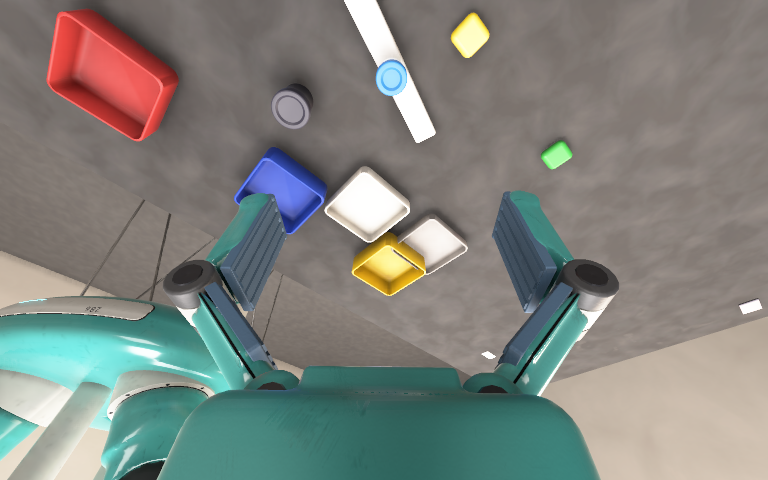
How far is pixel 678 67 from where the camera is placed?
1.035ft

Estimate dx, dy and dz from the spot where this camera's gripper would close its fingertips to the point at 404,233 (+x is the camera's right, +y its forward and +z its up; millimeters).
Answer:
(30, 327, -2)

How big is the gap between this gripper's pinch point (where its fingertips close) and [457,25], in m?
0.265

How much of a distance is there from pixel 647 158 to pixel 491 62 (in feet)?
0.807

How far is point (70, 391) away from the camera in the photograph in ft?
1.862

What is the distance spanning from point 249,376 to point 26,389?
0.759 m

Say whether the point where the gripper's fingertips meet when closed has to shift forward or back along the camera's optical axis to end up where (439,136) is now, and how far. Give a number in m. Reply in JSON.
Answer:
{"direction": "forward", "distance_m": 0.235}

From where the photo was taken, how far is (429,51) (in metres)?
0.311

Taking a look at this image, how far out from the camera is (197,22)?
0.300m

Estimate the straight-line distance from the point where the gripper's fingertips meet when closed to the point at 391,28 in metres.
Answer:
0.256

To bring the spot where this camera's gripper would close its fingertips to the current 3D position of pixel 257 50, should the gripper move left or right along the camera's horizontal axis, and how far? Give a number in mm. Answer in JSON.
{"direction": "left", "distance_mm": 133}

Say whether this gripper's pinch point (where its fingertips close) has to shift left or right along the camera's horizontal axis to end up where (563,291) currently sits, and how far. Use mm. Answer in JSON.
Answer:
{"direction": "right", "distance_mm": 49}

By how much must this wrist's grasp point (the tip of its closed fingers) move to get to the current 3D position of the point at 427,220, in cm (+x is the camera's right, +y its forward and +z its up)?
(6.1, 29.8, 1.6)

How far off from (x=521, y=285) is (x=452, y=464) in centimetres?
7.9

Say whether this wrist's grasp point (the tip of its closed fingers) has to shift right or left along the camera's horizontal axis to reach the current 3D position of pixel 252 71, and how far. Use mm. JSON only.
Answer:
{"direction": "left", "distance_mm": 144}

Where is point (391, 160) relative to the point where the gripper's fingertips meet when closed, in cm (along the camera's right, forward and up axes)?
(0.8, 25.8, 9.2)

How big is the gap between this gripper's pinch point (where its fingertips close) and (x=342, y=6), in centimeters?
26.4

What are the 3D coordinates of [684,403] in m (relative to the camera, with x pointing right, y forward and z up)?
(1.816, 1.824, -0.988)

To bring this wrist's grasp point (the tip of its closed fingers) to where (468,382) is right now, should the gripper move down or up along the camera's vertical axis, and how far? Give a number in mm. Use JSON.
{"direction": "down", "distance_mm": 43}

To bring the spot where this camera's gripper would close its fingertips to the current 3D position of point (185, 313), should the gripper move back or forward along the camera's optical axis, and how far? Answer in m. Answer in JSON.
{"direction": "back", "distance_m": 0.041}
